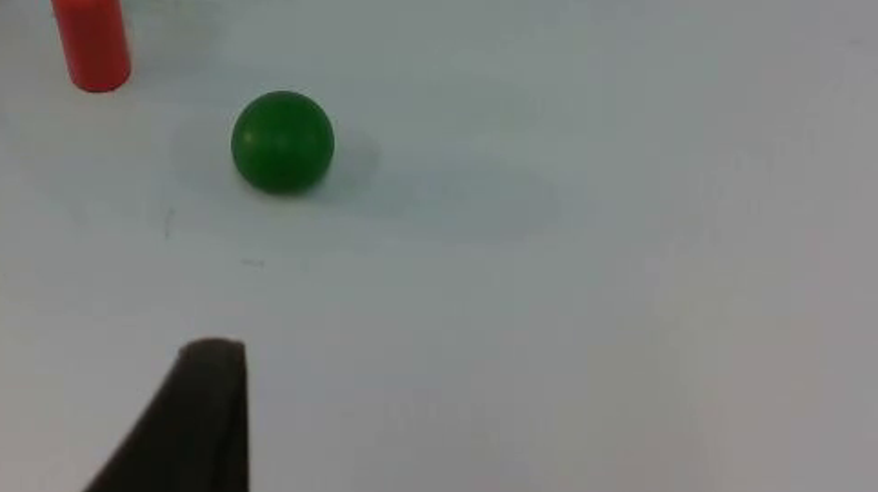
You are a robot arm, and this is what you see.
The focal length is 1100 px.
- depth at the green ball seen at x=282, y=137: 0.452 meters
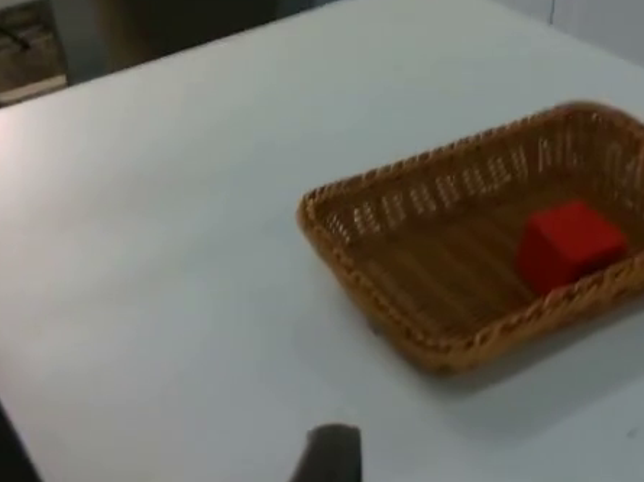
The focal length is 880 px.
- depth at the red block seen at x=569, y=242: 0.590 meters
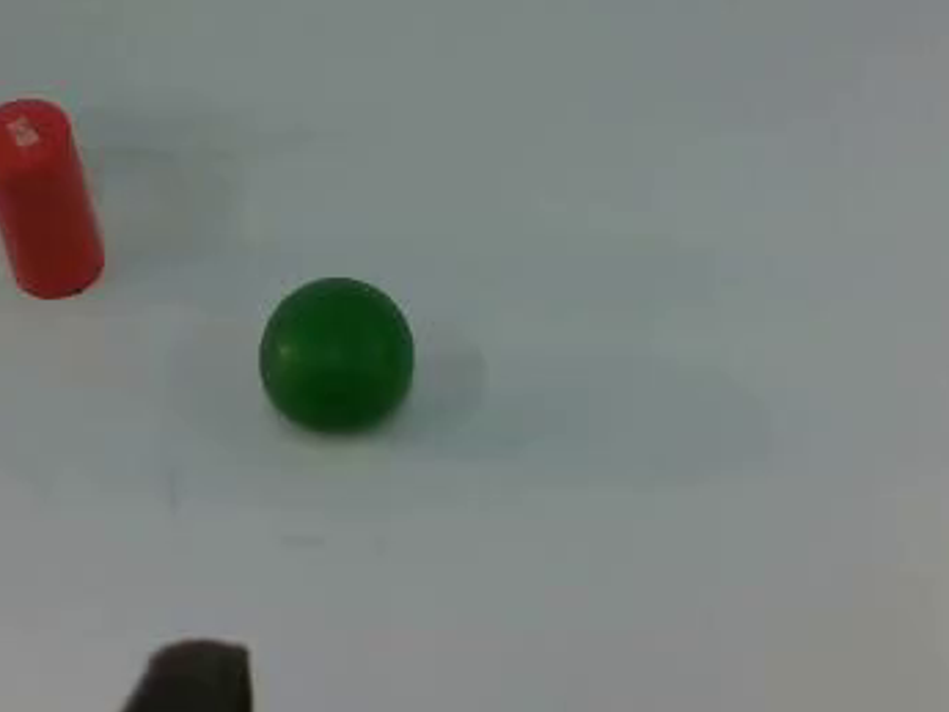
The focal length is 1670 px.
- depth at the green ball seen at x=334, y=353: 0.452 meters
